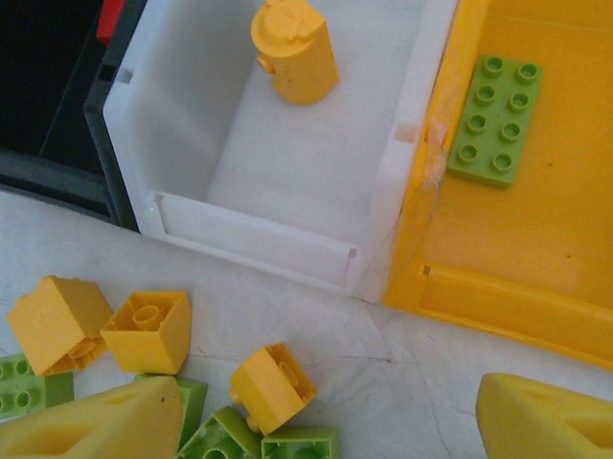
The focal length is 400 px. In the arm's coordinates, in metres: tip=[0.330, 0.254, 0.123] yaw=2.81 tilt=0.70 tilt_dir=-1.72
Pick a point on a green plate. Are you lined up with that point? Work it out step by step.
Green plate: pixel (494, 119)
Where the gripper would land, going straight down: (361, 365)
Error right in the picture: about 0.069 m
Error up in the picture: about 0.116 m
Picture right, in the arm's axes = (cos(yaw), sin(yaw)) = (cos(2.81), sin(2.81)) = (-0.946, 0.326)
Picture up, in the arm's axes = (-sin(yaw), cos(yaw)) = (-0.326, -0.946)
Move = error right * picture right + error up * picture up = 0.069 * (-0.946, 0.326) + 0.116 * (-0.326, -0.946) = (-0.103, -0.087) m
Target = tip + move = (0.330, 0.254) + (-0.103, -0.087) = (0.227, 0.167) m
Length of the move = sqrt((-0.103)^2 + (-0.087)^2) = 0.135 m
Lined up (within 0.02 m)? 0.135 >= 0.02, so no
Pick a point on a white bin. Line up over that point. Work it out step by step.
White bin: pixel (261, 229)
Where the gripper would land, going straight down: (361, 365)
Error right in the picture: about -0.037 m
Error up in the picture: about 0.059 m
Picture right, in the arm's axes = (cos(yaw), sin(yaw)) = (cos(2.81), sin(2.81)) = (-0.946, 0.326)
Picture up, in the arm's axes = (-sin(yaw), cos(yaw)) = (-0.326, -0.946)
Move = error right * picture right + error up * picture up = -0.037 * (-0.946, 0.326) + 0.059 * (-0.326, -0.946) = (0.016, -0.068) m
Target = tip + move = (0.330, 0.254) + (0.016, -0.068) = (0.346, 0.186) m
Length of the move = sqrt(0.016^2 + (-0.068)^2) = 0.070 m
Lined up before moving (within 0.02 m)? 0.070 >= 0.02, so no
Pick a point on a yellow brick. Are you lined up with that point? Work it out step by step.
Yellow brick: pixel (295, 51)
Where the gripper would land, going straight down: (361, 365)
Error right in the picture: about -0.021 m
Error up in the picture: about 0.142 m
Picture right, in the arm's axes = (cos(yaw), sin(yaw)) = (cos(2.81), sin(2.81)) = (-0.946, 0.326)
Picture up, in the arm's axes = (-sin(yaw), cos(yaw)) = (-0.326, -0.946)
Move = error right * picture right + error up * picture up = -0.021 * (-0.946, 0.326) + 0.142 * (-0.326, -0.946) = (-0.026, -0.141) m
Target = tip + move = (0.330, 0.254) + (-0.026, -0.141) = (0.304, 0.113) m
Length of the move = sqrt((-0.026)^2 + (-0.141)^2) = 0.143 m
Lined up (within 0.02 m)? 0.143 >= 0.02, so no
